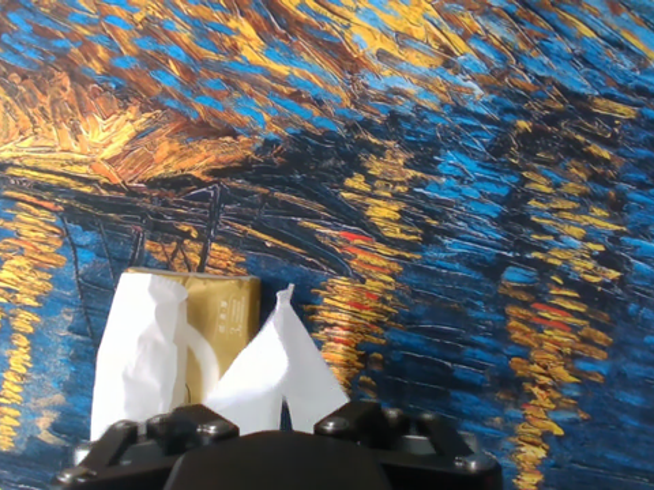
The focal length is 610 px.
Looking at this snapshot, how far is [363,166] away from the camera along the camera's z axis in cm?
44.8

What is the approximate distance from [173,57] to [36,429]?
0.294 m

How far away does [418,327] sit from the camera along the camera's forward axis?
0.440m

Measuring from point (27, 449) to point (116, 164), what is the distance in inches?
8.67

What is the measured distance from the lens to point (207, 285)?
395 mm

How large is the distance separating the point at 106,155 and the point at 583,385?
1.239 ft

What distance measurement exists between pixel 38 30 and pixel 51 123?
73 millimetres

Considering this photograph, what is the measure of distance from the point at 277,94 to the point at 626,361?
30.7 centimetres

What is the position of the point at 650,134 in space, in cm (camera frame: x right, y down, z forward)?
(22.4, -7.7, 44.5)

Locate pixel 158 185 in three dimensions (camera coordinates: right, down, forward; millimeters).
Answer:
(-125, -44, 451)

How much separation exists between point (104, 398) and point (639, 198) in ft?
1.235

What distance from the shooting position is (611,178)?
1.456 ft

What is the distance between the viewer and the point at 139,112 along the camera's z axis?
45.4cm

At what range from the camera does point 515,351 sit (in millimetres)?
438

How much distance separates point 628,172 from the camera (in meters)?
0.444

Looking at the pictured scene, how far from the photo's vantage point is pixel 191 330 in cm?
38.4

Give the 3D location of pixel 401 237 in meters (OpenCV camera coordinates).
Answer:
(0.053, -0.005, 0.444)

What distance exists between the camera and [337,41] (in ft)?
1.489
